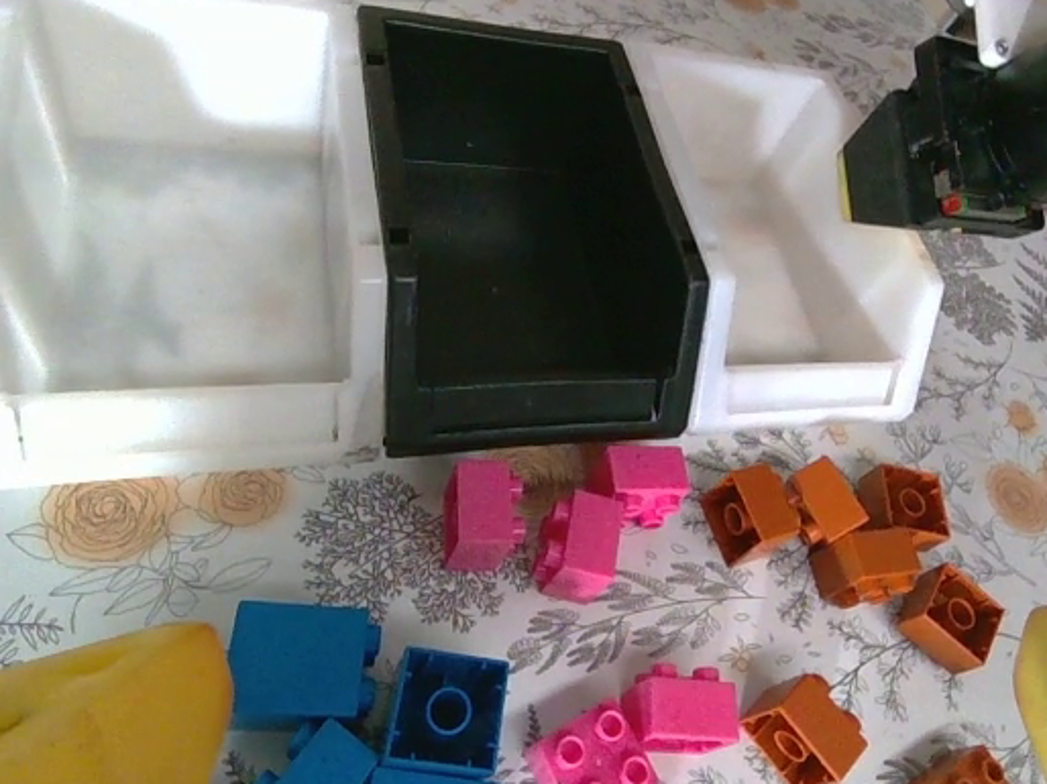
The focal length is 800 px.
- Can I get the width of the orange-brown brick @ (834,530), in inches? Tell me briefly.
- Something like 0.9in.
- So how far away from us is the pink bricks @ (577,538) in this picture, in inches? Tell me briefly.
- Maybe 11.1in.
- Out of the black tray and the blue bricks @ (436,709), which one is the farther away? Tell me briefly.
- Probably the black tray.
